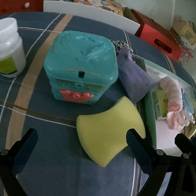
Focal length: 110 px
Question: Of the point at x=96, y=84 and the point at x=135, y=57, which has the smaller depth? Tell me briefly.
Answer: The point at x=96, y=84 is nearer the lens.

Question: Distance of the point at x=127, y=48 from the lens? Tell me briefly.
Answer: Its depth is about 19.8 cm.

Question: Please tell me whether the yellow sponge at x=108, y=133 or the point at x=146, y=174 is farther from the camera. Tell me briefly.
Answer: Probably the point at x=146, y=174.

Question: camera to the point at x=17, y=65 distance pls
Tell me briefly.
Answer: Around 13.9 cm.

